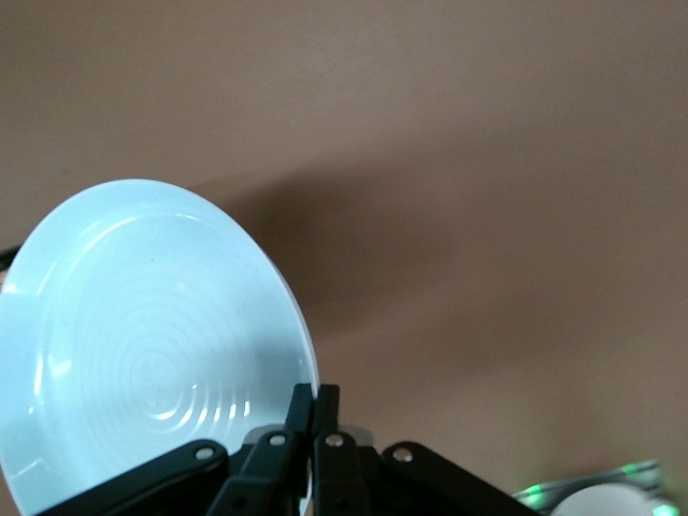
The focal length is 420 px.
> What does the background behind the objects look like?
It is a plain, brownish surface with a soft, dark shadow on it.
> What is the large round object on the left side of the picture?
It is a glossy, pale blue-white plate with concentric rings at its centre.
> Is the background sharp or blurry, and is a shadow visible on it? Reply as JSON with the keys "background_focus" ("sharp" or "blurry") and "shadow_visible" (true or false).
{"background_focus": "blurry", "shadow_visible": true}
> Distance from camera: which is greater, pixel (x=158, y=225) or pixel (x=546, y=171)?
The more distant is pixel (x=546, y=171).
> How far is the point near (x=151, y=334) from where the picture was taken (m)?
It's 0.202 metres away.
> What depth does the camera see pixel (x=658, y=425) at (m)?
Pixel (x=658, y=425) sits about 0.555 metres away.
